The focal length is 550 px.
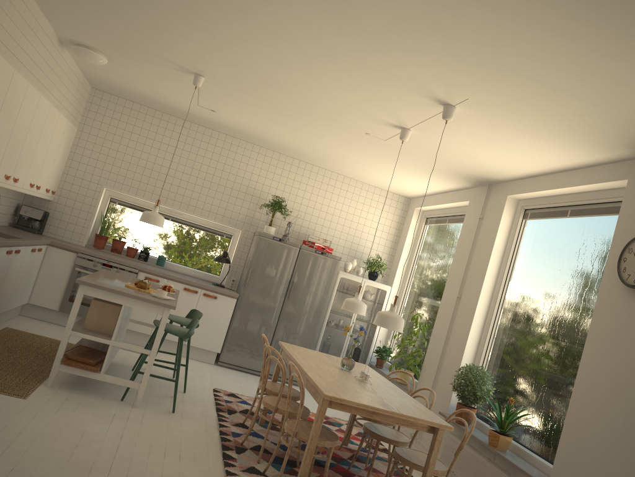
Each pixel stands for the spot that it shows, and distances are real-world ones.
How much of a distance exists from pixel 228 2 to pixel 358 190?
4601 mm

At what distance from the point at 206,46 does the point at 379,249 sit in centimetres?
433

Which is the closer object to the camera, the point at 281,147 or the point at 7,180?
the point at 7,180

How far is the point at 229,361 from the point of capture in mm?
6888

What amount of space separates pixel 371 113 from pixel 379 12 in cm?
176

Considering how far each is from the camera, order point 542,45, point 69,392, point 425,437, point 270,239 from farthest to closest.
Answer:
point 270,239
point 425,437
point 69,392
point 542,45

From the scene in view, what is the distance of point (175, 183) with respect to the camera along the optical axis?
7260 millimetres

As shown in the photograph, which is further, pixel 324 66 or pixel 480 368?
pixel 480 368

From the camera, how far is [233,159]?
744 cm

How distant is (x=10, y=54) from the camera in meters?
4.35

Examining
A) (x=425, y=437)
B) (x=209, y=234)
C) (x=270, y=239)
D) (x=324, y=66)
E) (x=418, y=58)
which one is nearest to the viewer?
(x=418, y=58)

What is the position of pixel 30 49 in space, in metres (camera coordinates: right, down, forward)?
(-2.46, -1.58, 4.70)

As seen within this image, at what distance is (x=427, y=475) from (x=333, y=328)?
373 cm

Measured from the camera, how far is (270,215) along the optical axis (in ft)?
24.7

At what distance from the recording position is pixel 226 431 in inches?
175

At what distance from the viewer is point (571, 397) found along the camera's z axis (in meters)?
3.86

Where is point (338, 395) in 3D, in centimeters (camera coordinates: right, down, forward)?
(13, 100, 344)

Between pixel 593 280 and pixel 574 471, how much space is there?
1.43 metres

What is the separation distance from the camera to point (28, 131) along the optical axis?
5263mm

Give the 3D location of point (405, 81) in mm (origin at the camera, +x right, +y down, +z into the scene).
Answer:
(610, -1064, 3820)

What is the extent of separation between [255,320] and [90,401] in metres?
2.89

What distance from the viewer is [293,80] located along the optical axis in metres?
4.50
